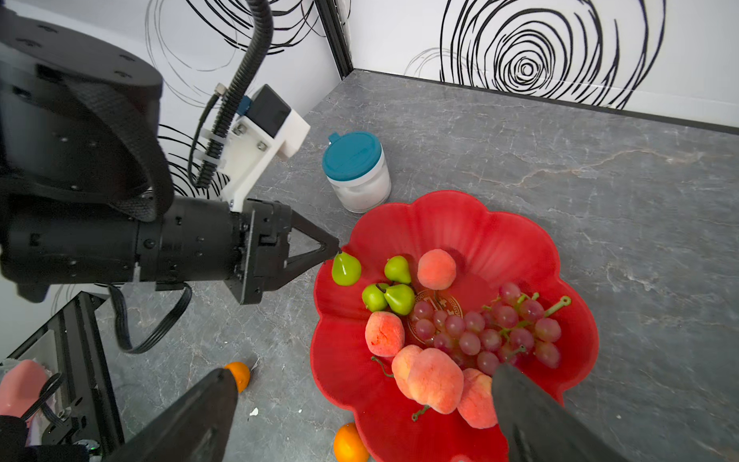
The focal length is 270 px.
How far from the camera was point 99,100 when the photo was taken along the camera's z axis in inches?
4.22

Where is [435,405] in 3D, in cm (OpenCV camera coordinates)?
(4.9, 12.2, 20.4)

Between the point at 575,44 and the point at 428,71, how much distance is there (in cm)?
25.7

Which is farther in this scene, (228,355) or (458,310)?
(228,355)

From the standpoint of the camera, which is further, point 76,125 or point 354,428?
point 354,428

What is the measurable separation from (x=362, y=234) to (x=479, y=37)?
40.4cm

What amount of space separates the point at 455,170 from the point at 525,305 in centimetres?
21.9

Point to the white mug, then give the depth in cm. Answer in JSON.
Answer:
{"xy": [357, 171], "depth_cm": 34.4}

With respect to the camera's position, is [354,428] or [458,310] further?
[458,310]

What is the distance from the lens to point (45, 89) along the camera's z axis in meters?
0.099

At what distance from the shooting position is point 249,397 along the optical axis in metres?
0.309

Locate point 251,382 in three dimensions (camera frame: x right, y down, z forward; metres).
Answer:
(-0.140, 0.167, 0.318)

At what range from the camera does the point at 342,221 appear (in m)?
0.412

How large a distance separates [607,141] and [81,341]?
826 mm

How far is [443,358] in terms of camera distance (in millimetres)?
218

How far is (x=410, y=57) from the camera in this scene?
58.2 centimetres

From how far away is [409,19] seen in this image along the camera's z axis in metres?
0.530

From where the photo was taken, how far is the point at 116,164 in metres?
0.126
